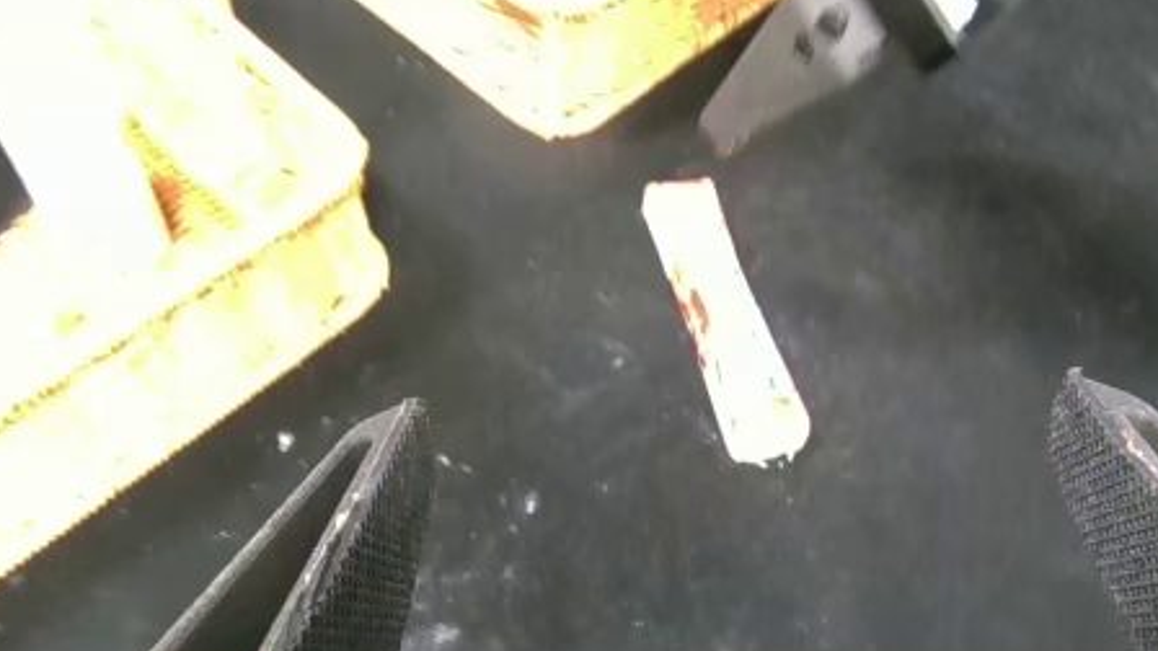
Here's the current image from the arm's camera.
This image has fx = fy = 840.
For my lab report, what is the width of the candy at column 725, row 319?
~2.9 cm
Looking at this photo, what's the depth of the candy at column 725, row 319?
~32.7 cm
